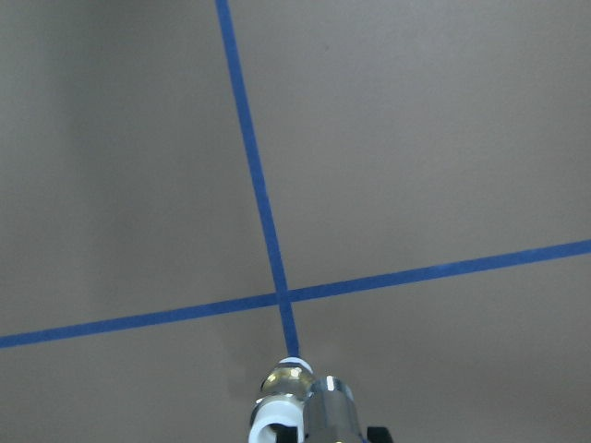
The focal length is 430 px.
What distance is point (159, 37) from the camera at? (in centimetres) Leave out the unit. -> 33.9
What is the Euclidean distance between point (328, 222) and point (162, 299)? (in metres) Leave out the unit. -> 0.148
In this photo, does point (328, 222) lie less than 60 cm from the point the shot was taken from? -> Yes
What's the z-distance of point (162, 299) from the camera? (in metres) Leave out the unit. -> 0.346
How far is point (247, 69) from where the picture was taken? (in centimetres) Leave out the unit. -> 33.3
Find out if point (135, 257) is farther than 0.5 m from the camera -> No
